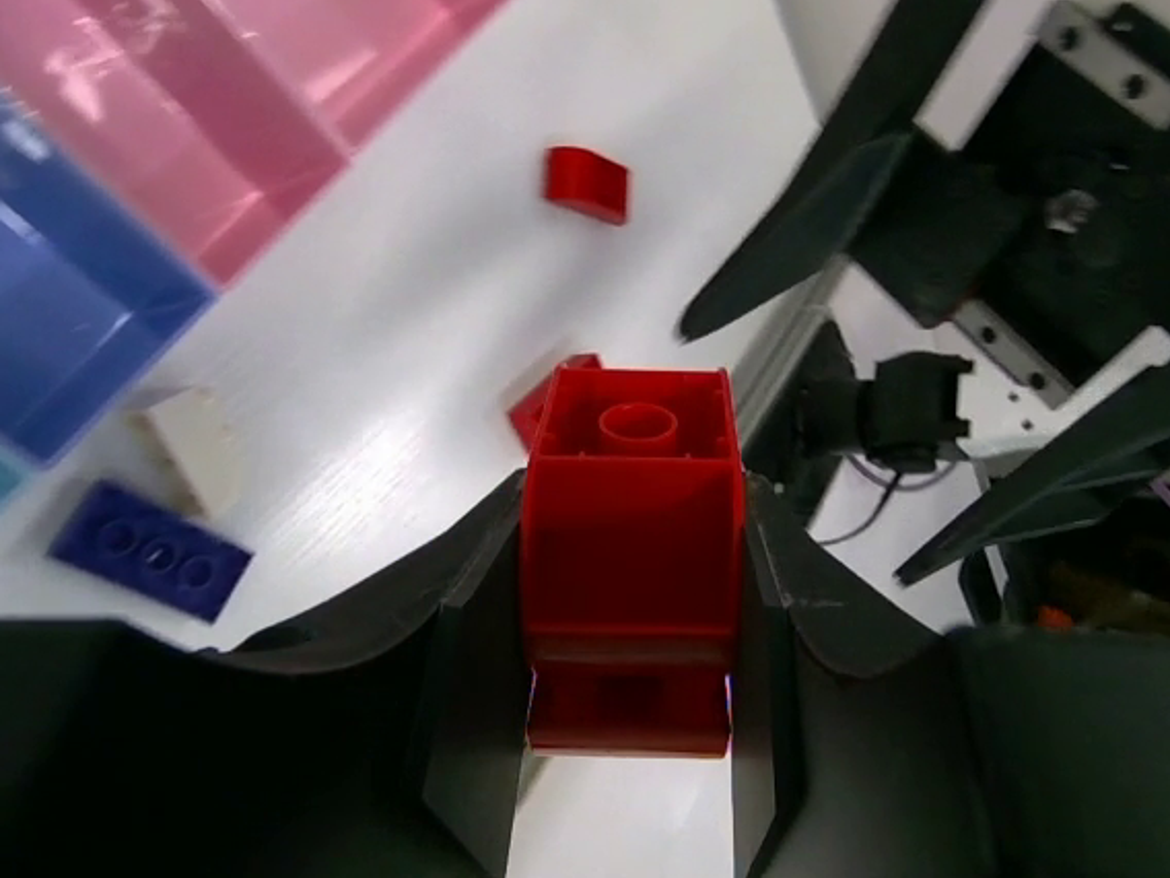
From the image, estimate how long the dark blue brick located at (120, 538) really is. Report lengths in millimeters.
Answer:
I'd say 64 mm.
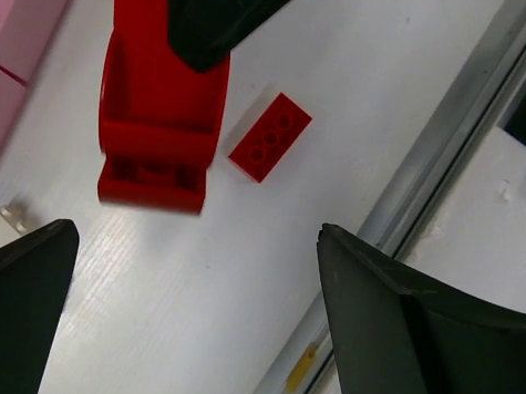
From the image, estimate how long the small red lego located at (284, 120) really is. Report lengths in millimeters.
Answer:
I'd say 63 mm.
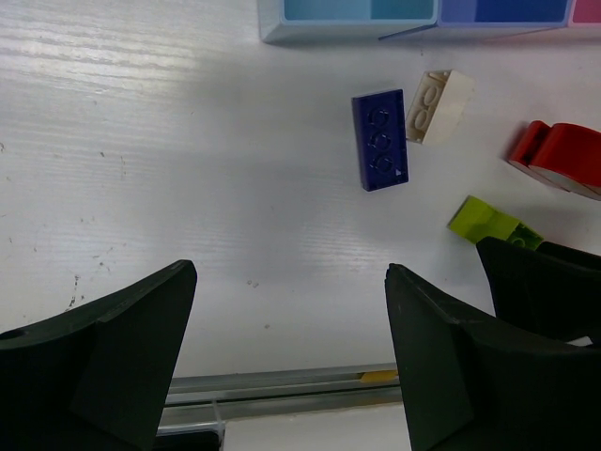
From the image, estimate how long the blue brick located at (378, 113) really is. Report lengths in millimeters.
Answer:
I'd say 62 mm.
